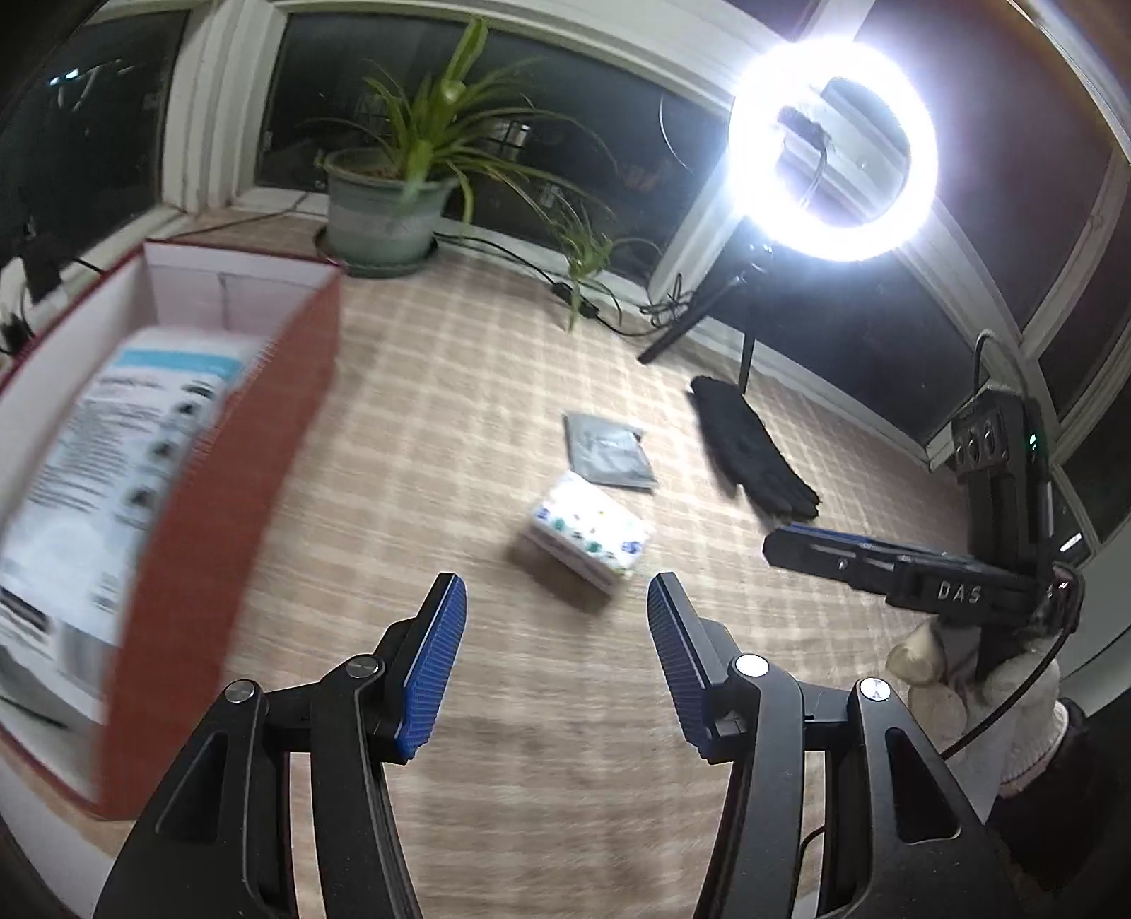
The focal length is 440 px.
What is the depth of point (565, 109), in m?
0.398
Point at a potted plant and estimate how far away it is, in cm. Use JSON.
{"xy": [386, 206], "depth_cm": 34.2}
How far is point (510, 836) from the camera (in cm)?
16.0
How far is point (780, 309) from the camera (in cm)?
61.0
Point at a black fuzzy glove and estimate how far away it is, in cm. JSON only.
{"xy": [753, 446], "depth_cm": 43.6}
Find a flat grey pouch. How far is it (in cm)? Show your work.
Location: (610, 461)
Edge pixels: (565, 444), (648, 458)
Span in the image = √((648 − 565)² + (458 − 444)²) = 84 px
True span ≈ 7.2 cm
Distance from the camera = focal length × true span ÷ span in the image = 440 × 7.2 ÷ 84 = 37.7 cm
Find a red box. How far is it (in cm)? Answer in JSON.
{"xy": [213, 488], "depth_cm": 13.3}
